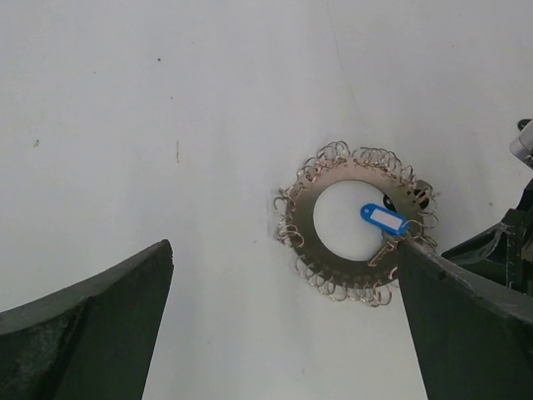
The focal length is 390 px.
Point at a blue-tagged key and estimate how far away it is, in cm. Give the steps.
Pixel: (388, 220)
Edge pixels: (361, 207), (406, 230)
Size in the image = sqrt((406 - 361)**2 + (230 - 207)**2) = 51 px
Actual size ~ 4.9 cm
Distance from the camera = focal length * actual size / size in the image = 390 * 4.9 / 51 = 37.5 cm
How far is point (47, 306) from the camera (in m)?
0.087
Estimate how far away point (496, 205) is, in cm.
40.8
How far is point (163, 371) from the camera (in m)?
0.316
